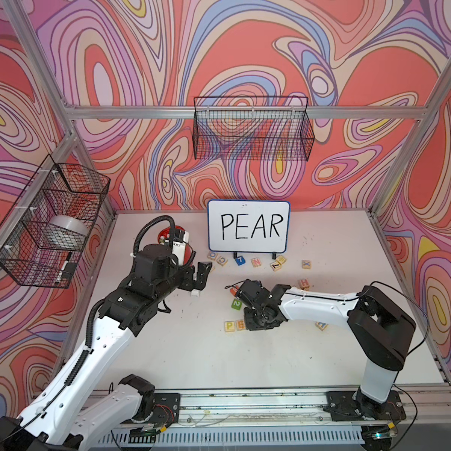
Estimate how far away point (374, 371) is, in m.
0.570
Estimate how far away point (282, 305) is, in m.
0.622
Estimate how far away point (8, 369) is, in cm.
69.1
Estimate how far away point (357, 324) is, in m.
0.473
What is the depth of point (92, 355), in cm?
44.2
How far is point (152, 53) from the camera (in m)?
0.806
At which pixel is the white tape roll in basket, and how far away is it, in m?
(62, 231), 0.708 m
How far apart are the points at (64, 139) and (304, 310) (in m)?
0.925
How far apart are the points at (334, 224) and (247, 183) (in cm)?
41.5
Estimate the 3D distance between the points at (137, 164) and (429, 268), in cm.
112.3
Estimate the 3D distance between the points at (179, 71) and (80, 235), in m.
0.569
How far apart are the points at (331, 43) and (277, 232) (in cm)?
59.8
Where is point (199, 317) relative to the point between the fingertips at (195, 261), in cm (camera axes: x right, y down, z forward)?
-1.2, 20.1, 17.5
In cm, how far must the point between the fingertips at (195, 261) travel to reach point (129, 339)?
29.4
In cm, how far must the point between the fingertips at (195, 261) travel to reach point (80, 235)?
30.8
